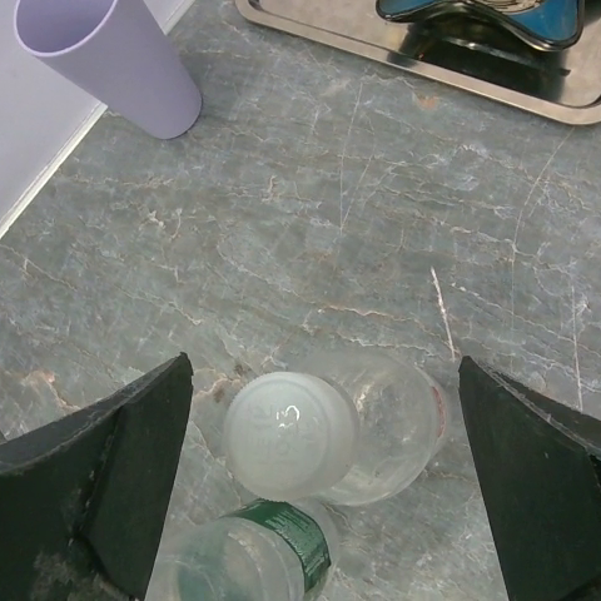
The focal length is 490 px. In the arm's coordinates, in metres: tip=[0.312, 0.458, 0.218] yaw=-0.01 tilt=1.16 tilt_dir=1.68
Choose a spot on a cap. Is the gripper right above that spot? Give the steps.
Cap: at (291, 428)
Spot straight below the gripper: (325, 369)
Offset right in the picture ~ -0.002 m
Offset up in the picture ~ -0.018 m
Picture right, in the arm's axes = (cos(yaw), sin(yaw)) = (cos(-0.01), sin(-0.01)) = (1.000, -0.010)
Picture up, in the arm's axes = (-sin(yaw), cos(yaw)) = (0.010, 1.000)
Move = offset right * picture right + offset up * picture up = -0.002 * (1.000, -0.010) + (-0.018) * (0.010, 1.000) = (-0.002, -0.018) m
New position = tip + move = (0.312, 0.458) + (-0.002, -0.018) = (0.310, 0.440) m
Length of the move = sqrt((-0.002)**2 + (-0.018)**2) = 0.018 m
Lined up (within 0.02 m)? 0.018 < 0.02, so yes
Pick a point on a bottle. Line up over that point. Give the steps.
Bottle: at (341, 431)
Spot straight below the gripper: (325, 369)
Offset right in the picture ~ 0.010 m
Offset up in the picture ~ -0.019 m
Picture right, in the arm's axes = (cos(yaw), sin(yaw)) = (cos(-0.01), sin(-0.01)) = (1.000, -0.010)
Picture up, in the arm's axes = (-sin(yaw), cos(yaw)) = (0.010, 1.000)
Move = offset right * picture right + offset up * picture up = 0.010 * (1.000, -0.010) + (-0.019) * (0.010, 1.000) = (0.010, -0.019) m
New position = tip + move = (0.312, 0.458) + (0.010, -0.019) = (0.322, 0.439) m
Length of the move = sqrt(0.010**2 + (-0.019)**2) = 0.021 m
Lined up before moving (within 0.02 m)? 0.021 >= 0.02, so no
